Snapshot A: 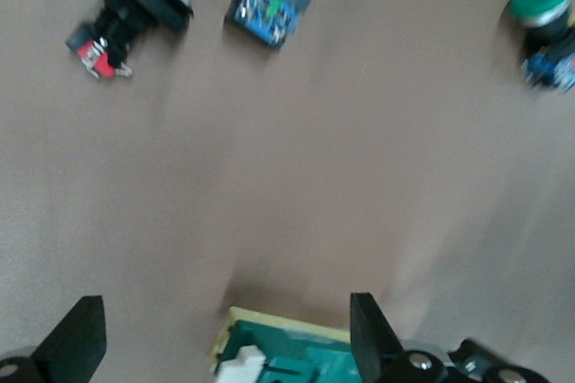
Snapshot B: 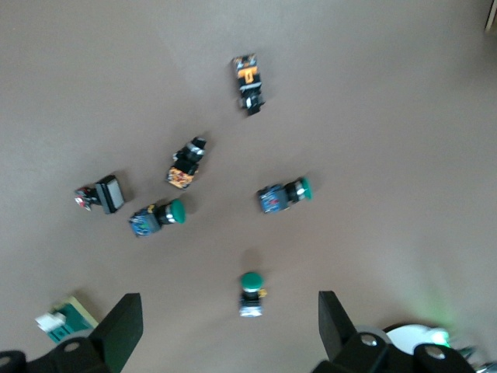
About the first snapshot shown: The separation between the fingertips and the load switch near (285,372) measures 14 centimetres.
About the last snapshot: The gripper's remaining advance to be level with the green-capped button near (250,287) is 33 centimetres.
